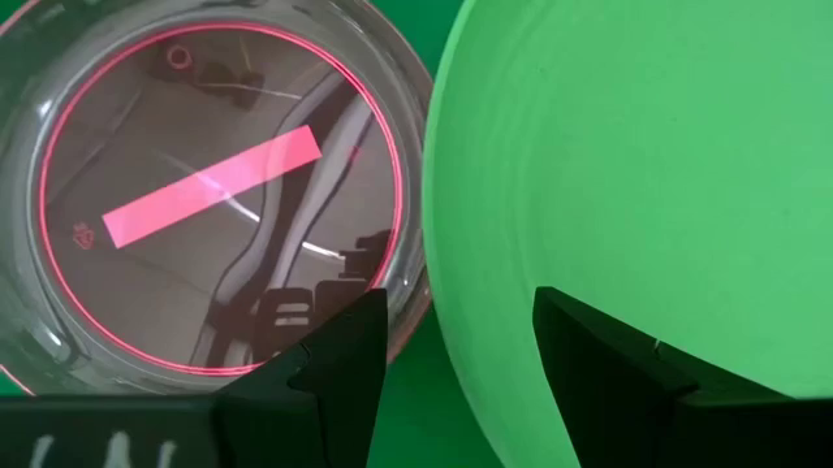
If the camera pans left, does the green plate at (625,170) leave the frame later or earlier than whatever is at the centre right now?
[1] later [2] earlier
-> 2
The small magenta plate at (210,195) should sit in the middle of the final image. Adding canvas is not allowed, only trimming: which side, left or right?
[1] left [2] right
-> 2
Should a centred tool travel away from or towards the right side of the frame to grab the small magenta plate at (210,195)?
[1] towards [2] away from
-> 2
